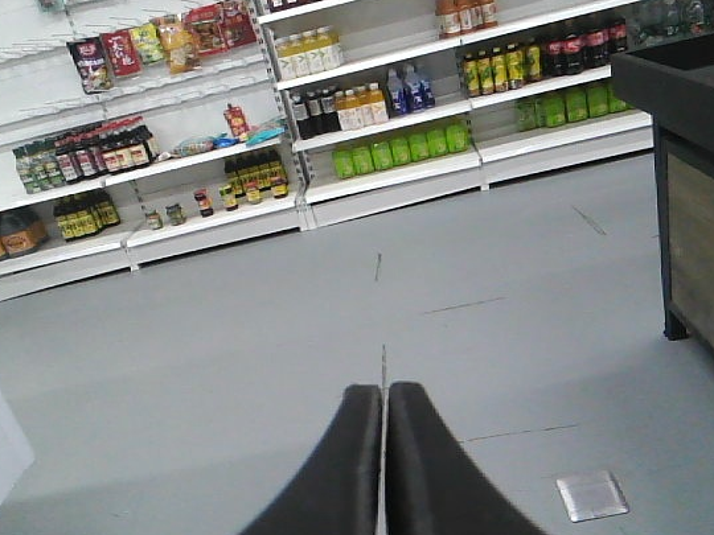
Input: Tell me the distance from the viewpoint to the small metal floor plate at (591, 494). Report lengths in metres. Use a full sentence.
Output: The camera is separated from the small metal floor plate at (591, 494) by 1.330 metres.
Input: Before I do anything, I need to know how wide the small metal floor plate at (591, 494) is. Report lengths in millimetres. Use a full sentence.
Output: The real width of the small metal floor plate at (591, 494) is roughly 114 millimetres.
